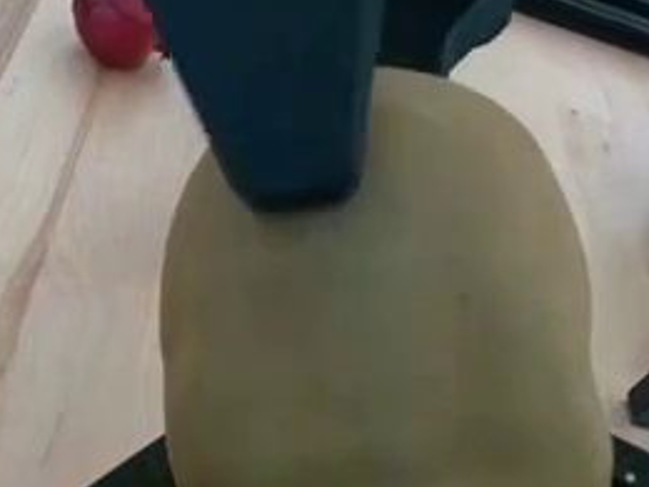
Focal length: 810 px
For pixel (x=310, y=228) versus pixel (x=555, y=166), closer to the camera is pixel (x=310, y=228).
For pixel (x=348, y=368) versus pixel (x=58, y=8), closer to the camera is pixel (x=348, y=368).
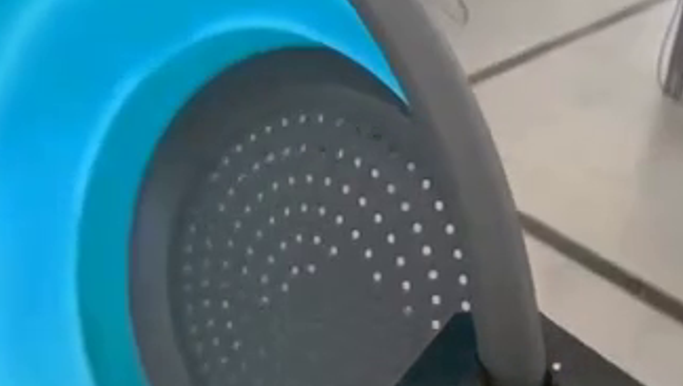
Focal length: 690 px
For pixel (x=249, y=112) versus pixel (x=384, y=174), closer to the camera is pixel (x=384, y=174).
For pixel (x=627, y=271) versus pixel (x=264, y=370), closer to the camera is pixel (x=264, y=370).
